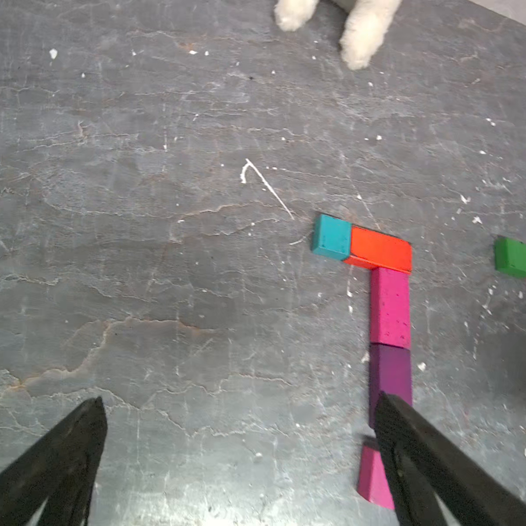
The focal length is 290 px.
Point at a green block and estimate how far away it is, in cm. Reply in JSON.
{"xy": [515, 258], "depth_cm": 29.1}
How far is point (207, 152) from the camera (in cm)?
27.5
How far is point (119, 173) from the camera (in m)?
0.253
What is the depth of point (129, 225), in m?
0.242
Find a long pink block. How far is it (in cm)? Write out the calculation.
Position in the image: (389, 282)
Edges: (370, 308), (409, 308)
Span in the image = 409 − 370 = 39 px
Physical span ≈ 3.3 cm
Depth = focal length × physical span ÷ span in the image = 290 × 3.3 ÷ 39 = 24.5 cm
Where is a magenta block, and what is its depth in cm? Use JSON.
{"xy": [371, 488], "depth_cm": 21.0}
